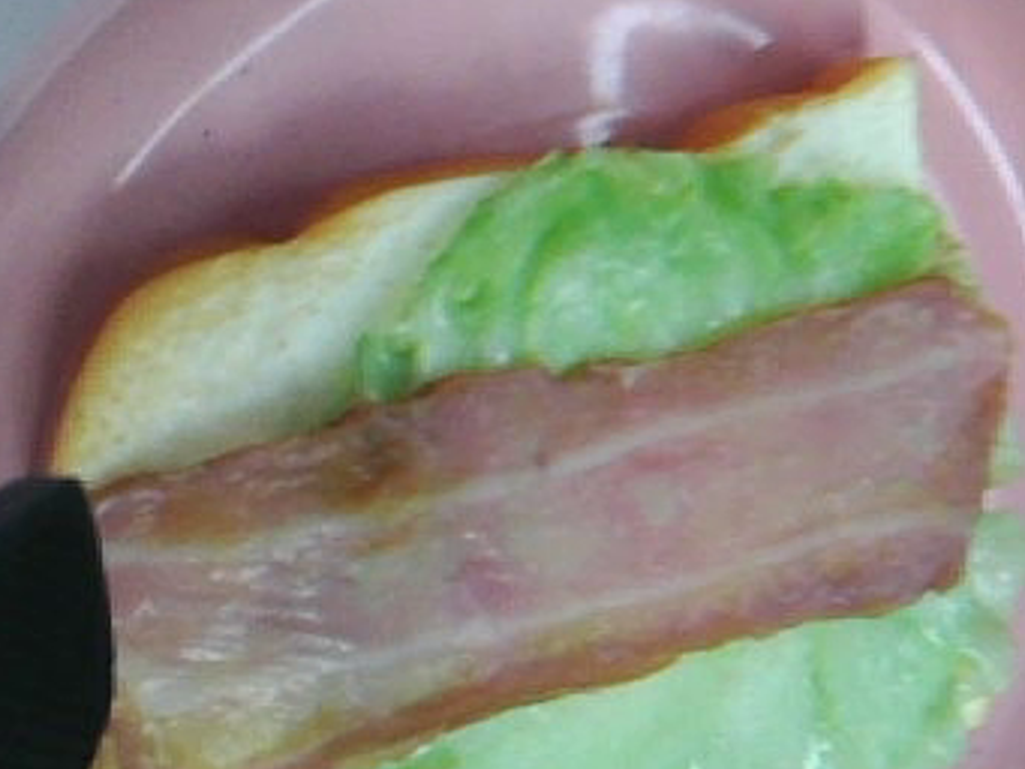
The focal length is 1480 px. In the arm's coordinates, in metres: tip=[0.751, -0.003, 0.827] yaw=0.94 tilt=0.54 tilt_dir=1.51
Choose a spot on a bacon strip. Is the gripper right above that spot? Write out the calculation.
Bacon strip: pixel (509, 536)
Spot straight below the gripper: (418, 386)
Error right in the image ~ 0.012 m
Error up in the image ~ -0.021 m
Image right, in the arm's axes = (cos(yaw), sin(yaw)) = (cos(0.94), sin(0.94)) = (0.590, 0.808)
Image up, in the arm's axes = (-sin(yaw), cos(yaw)) = (-0.808, 0.590)
Move = error right * image right + error up * image up = 0.012 * (0.590, 0.808) + (-0.021) * (-0.808, 0.590) = (0.024, -0.003) m
New position = tip + move = (0.751, -0.003) + (0.024, -0.003) = (0.775, -0.006) m
Distance to move = sqrt(0.024**2 + (-0.003)**2) = 0.024 m
Lined up (within 0.02 m)? 0.024 >= 0.02, so no
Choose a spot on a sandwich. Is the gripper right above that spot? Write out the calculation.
Sandwich: pixel (569, 566)
Spot straight below the gripper: (418, 386)
Error right in the image ~ 0.020 m
Error up in the image ~ -0.026 m
Image right, in the arm's axes = (cos(yaw), sin(yaw)) = (cos(0.94), sin(0.94)) = (0.590, 0.808)
Image up, in the arm's axes = (-sin(yaw), cos(yaw)) = (-0.808, 0.590)
Move = error right * image right + error up * image up = 0.020 * (0.590, 0.808) + (-0.026) * (-0.808, 0.590) = (0.033, 0.001) m
New position = tip + move = (0.751, -0.003) + (0.033, 0.001) = (0.784, -0.002) m
Distance to move = sqrt(0.033**2 + 0.001**2) = 0.033 m
Lined up (within 0.02 m)? 0.033 >= 0.02, so no
